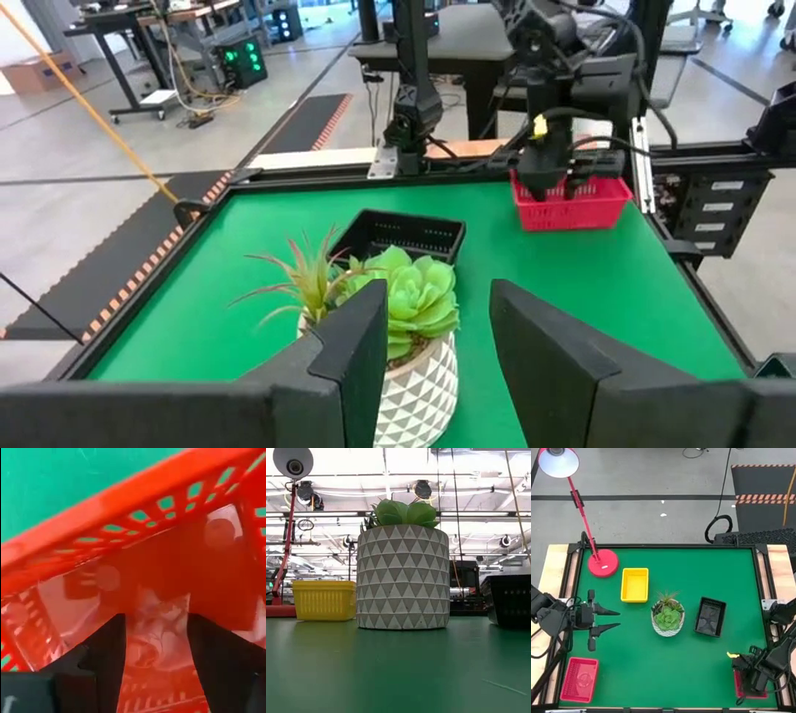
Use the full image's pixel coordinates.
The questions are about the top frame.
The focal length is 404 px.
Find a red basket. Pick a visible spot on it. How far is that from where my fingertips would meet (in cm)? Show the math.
Where the fingertips would meet: at (438, 298), depth ≈ 11.0 cm
Red basket: at (579, 205), depth ≈ 56.3 cm
Ahead = object depth - fingertip depth = 56.3 - 11.0 = 45.3 cm
Right of the fingertips ≈ 23.9 cm
Down from the fingertips ≈ -5.0 cm
Total distance = √(ahead² + right² + down²) = √(45.3² + 23.9² + (-5.0)²) = 51.5 cm
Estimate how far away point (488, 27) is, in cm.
106.4
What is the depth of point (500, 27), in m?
1.060
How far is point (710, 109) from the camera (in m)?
2.826
